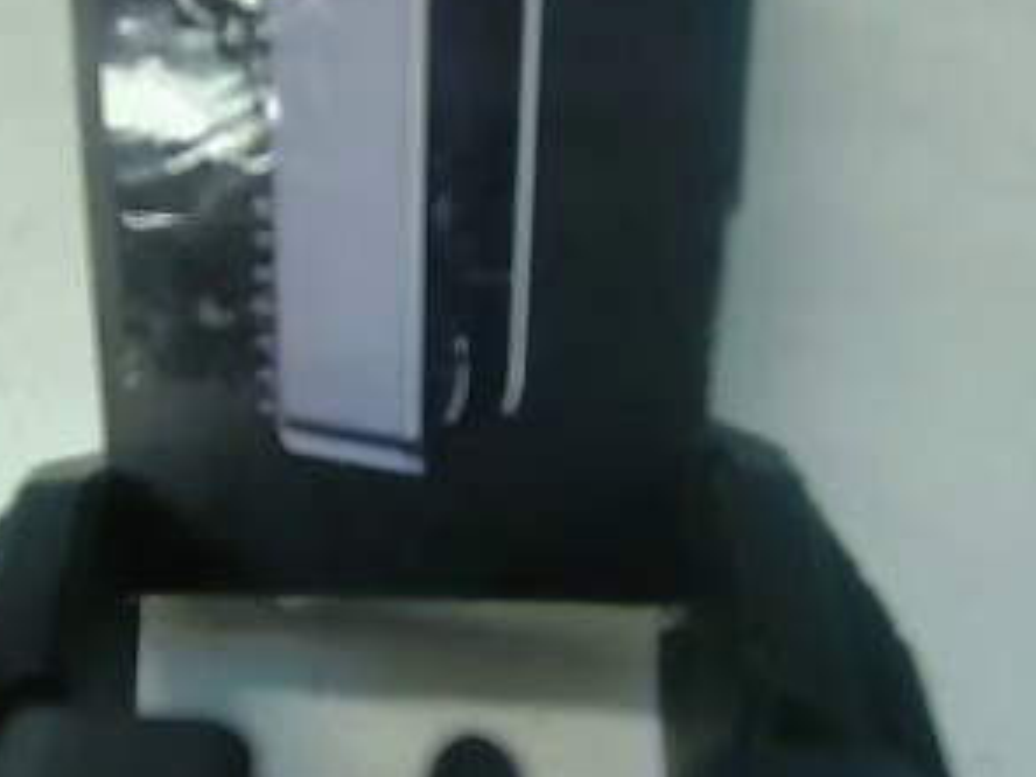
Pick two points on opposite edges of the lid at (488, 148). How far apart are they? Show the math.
True size ≈ 6.2 cm
Edge pixels: (89, 148), (736, 148)
Apparent size = 736 - 89 = 647 px
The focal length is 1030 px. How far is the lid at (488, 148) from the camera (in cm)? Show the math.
Distance from the camera = focal length × true size / apparent size = 1030 × 6.2 / 647 = 9.9 cm
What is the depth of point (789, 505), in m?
0.093
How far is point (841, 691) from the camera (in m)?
0.074
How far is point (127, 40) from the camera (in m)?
0.099
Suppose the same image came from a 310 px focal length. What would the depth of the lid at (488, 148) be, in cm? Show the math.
Distance from the camera = focal length × true size / apparent size = 310 × 6.2 / 647 = 3.0 cm
